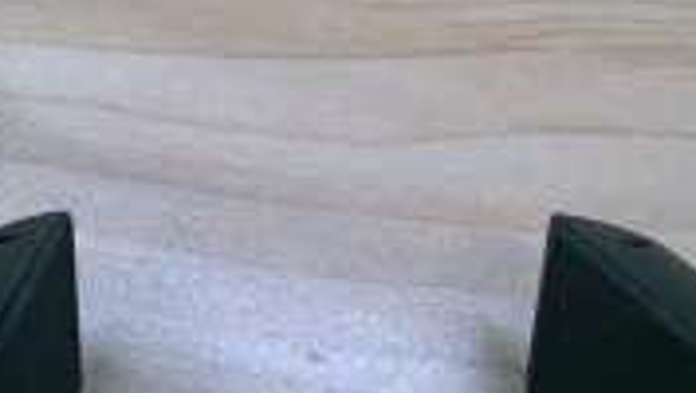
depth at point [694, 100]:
5.3 inches.
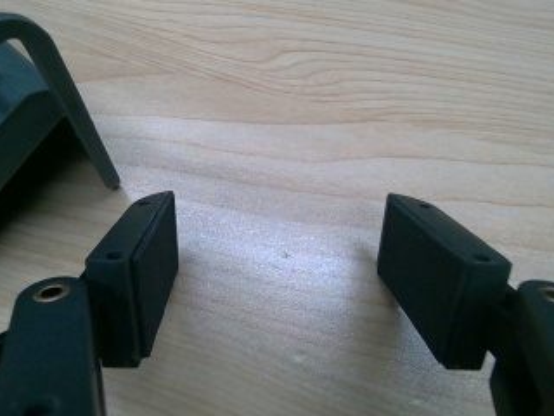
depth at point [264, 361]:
3.6 inches.
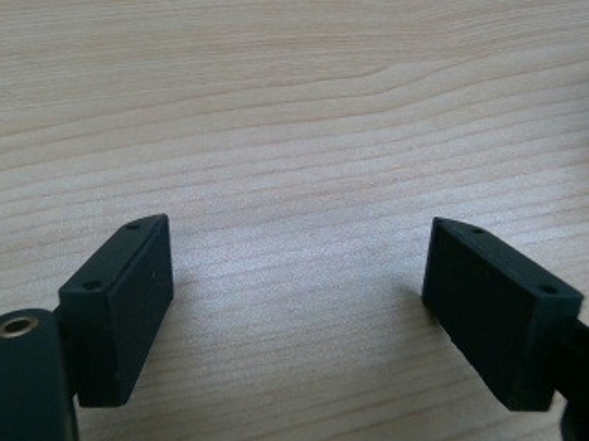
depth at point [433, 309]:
4.1 inches.
